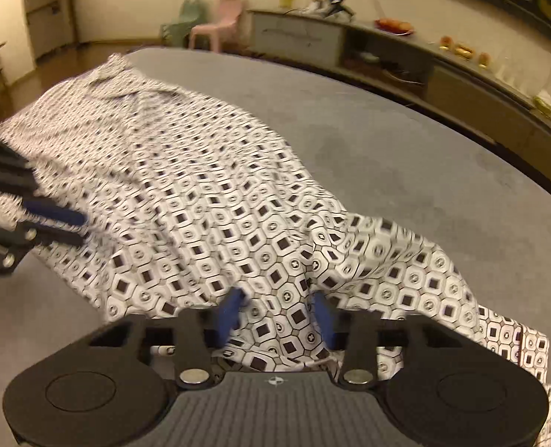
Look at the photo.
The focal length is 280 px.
straight-line distance pixel 326,19 to pixel 447,118 (metres) = 0.89
larger camera distance the pink chair at 219,22 or pixel 483,99 = pink chair at 219,22
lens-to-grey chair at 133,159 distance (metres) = grey chair not found
